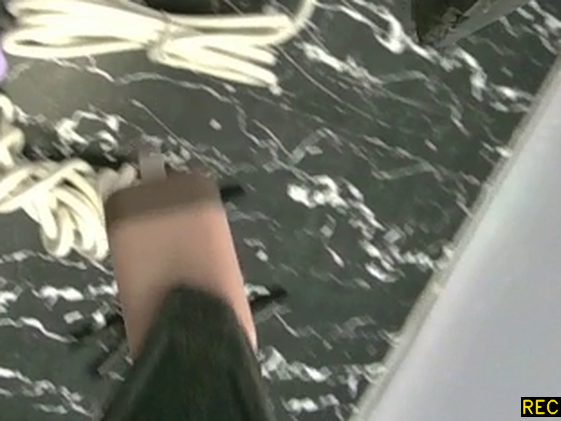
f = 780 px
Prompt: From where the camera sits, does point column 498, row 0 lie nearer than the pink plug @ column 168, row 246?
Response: yes

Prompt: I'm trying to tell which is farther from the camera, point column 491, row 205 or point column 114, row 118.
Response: point column 491, row 205

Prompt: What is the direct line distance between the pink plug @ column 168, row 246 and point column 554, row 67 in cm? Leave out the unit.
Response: 58.4

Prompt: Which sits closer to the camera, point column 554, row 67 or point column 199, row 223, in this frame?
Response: point column 199, row 223

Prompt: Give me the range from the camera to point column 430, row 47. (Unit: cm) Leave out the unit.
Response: 59.0

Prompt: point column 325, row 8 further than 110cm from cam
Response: no

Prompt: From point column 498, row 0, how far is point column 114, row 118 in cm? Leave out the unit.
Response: 38.9

